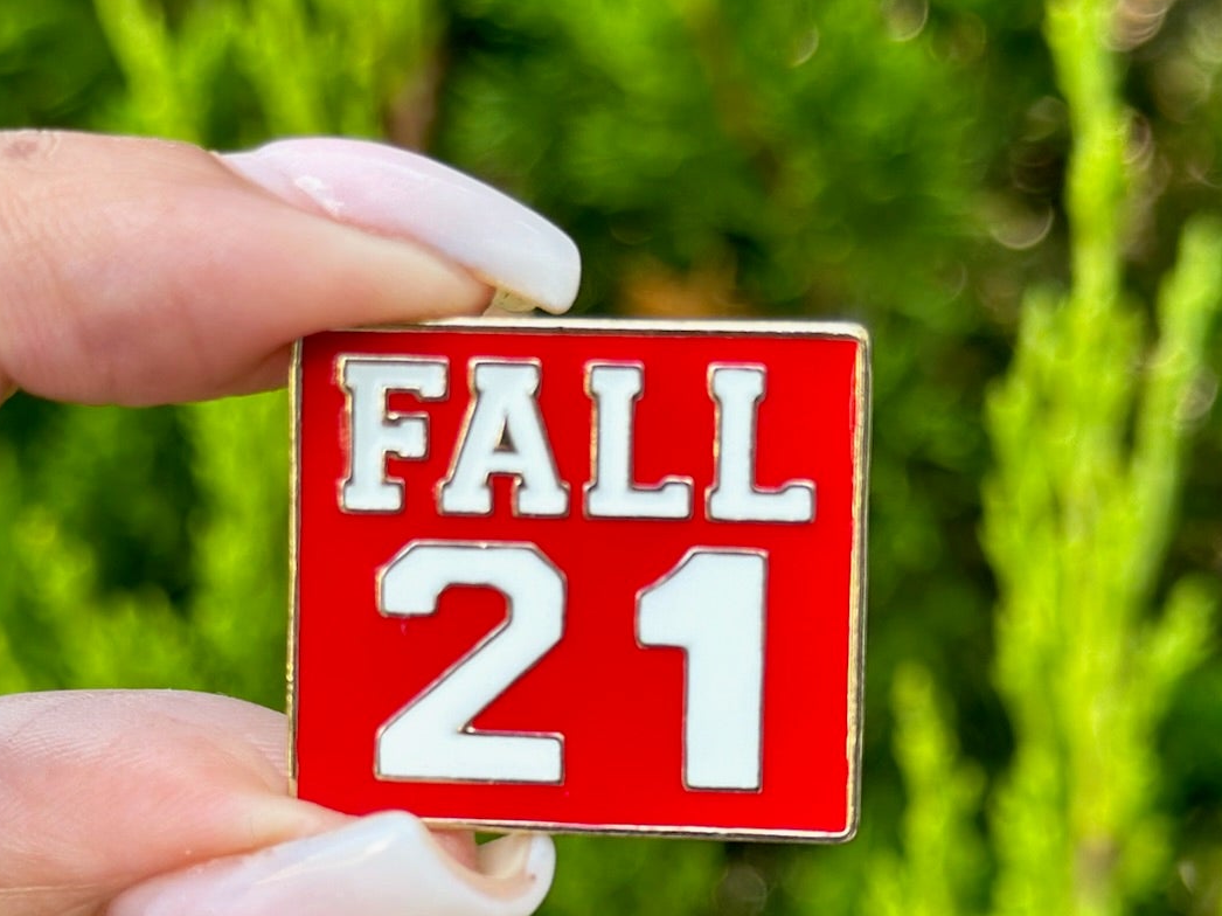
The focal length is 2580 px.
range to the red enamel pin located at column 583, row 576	132 millimetres.
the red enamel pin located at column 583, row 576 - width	29 millimetres.
